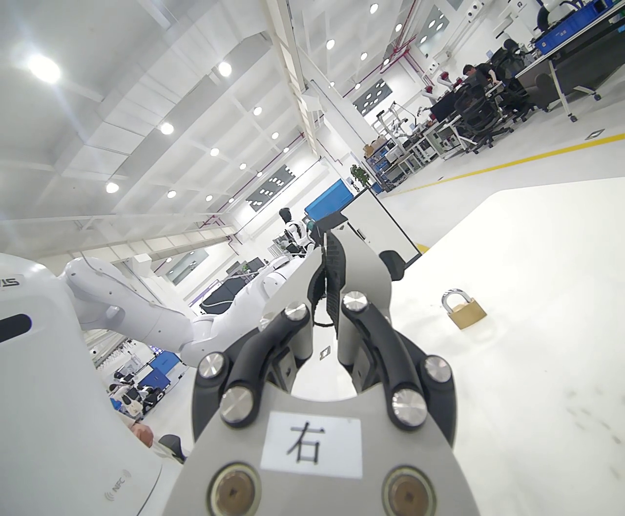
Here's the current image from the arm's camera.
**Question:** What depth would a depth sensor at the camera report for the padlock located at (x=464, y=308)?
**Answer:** 0.34 m

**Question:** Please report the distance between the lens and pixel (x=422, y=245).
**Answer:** 2.61 m

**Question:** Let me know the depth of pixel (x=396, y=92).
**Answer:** 6.14 m

